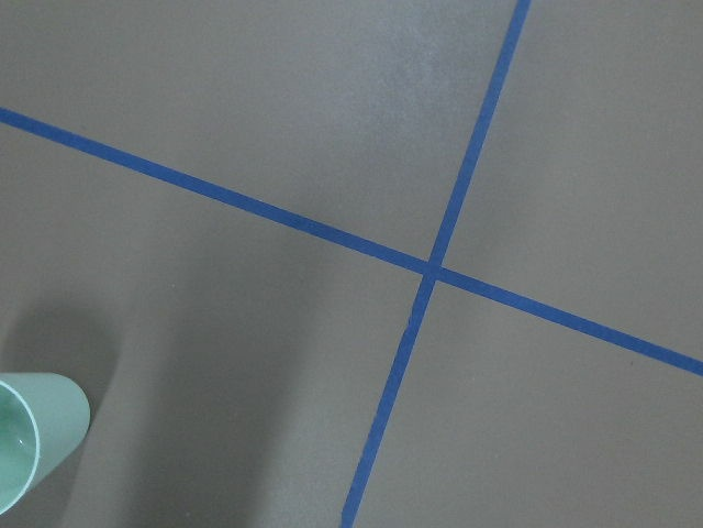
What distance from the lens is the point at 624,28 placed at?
39.1cm

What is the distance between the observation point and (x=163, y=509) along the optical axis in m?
0.343

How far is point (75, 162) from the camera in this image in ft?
1.175

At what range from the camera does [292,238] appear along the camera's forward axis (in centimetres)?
36.3

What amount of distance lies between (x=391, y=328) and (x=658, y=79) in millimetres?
282

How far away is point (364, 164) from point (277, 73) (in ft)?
0.304

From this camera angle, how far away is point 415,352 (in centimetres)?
36.2

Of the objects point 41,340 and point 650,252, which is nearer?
point 41,340

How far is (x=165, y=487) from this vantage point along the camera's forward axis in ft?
1.130

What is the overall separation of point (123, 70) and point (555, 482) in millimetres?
428

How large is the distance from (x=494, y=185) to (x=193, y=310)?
0.236 metres

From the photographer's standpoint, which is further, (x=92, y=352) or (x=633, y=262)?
(x=633, y=262)

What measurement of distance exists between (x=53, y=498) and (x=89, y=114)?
0.871ft

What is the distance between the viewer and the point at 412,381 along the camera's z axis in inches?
14.20

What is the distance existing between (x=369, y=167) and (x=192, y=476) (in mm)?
249

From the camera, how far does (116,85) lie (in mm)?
364

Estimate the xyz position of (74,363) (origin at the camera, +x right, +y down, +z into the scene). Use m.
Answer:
(-0.190, 0.070, 0.347)

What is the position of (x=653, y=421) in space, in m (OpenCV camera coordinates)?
(0.220, 0.117, 0.369)

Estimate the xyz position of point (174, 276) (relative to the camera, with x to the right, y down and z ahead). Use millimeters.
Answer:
(-125, 10, 356)

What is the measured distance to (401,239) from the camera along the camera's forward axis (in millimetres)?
368
